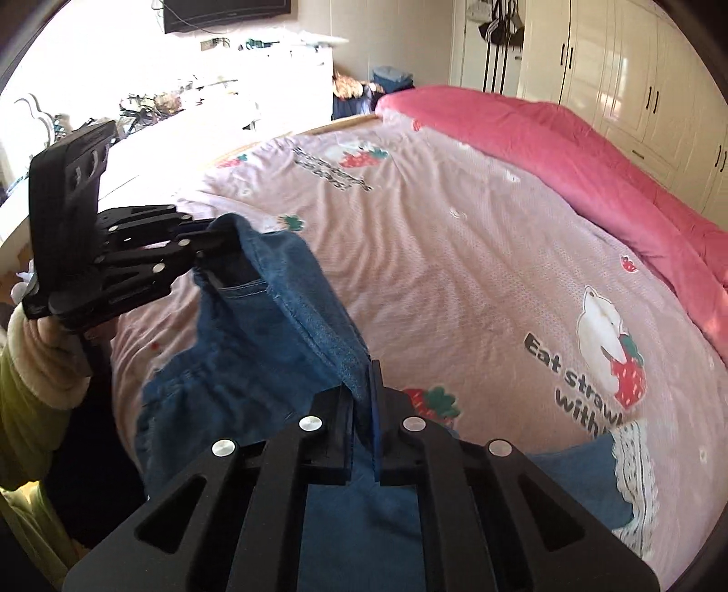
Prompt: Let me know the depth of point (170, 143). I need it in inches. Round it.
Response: The depth is 35 in.

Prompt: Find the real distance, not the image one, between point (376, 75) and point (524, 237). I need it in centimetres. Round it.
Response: I get 223 cm.

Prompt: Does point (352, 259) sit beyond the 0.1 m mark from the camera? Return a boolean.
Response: true

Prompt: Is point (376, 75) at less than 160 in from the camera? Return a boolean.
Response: true

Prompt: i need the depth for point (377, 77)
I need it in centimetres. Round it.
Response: 173 cm.

